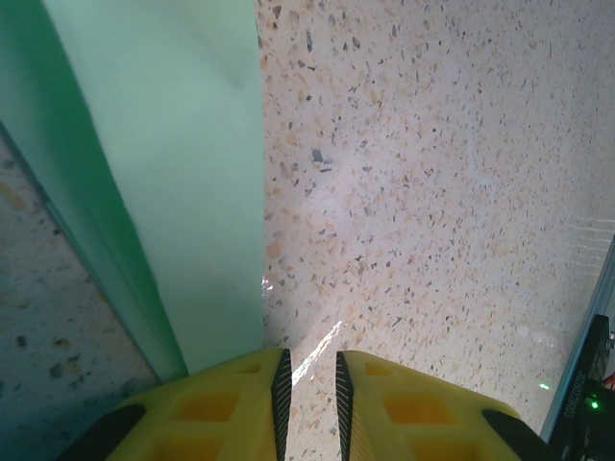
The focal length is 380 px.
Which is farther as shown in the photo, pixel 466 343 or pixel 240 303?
pixel 466 343

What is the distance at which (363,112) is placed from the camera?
0.11 metres

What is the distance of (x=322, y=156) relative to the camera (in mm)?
100

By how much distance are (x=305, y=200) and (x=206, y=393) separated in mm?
51

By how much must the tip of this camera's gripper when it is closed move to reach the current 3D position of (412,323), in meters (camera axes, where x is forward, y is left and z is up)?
(0.047, -0.038, -0.001)

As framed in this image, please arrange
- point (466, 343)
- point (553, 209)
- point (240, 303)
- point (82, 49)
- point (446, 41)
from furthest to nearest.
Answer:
point (553, 209), point (466, 343), point (446, 41), point (240, 303), point (82, 49)

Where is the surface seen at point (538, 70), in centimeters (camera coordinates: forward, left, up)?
(20.0, -12.5, 8.6)

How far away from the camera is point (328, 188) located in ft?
0.34

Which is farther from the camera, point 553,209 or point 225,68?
point 553,209

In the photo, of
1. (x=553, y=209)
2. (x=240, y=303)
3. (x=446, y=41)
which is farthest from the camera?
(x=553, y=209)

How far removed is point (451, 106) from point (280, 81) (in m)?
0.08

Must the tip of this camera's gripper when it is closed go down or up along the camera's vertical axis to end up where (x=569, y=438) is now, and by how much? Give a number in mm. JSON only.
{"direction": "down", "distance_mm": 143}

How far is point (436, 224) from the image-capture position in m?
0.14

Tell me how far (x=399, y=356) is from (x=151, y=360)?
0.09 m

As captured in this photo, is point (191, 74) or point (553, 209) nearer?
point (191, 74)

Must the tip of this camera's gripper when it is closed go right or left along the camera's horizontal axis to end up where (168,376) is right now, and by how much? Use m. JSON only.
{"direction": "left", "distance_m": 0.030}

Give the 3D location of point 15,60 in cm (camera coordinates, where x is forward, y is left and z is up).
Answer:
(5.5, 4.3, 2.5)

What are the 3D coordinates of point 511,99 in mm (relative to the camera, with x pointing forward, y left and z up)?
(180, -99, 63)

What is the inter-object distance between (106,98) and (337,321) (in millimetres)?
82

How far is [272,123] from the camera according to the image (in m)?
0.09

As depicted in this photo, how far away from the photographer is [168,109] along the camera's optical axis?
69mm

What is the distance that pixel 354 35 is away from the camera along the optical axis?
0.339ft

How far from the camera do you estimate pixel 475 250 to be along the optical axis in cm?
17.0

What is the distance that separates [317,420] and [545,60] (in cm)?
22.0

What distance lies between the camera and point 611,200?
37.5 centimetres

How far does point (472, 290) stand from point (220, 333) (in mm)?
131

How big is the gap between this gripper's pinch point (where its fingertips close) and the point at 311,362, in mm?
13
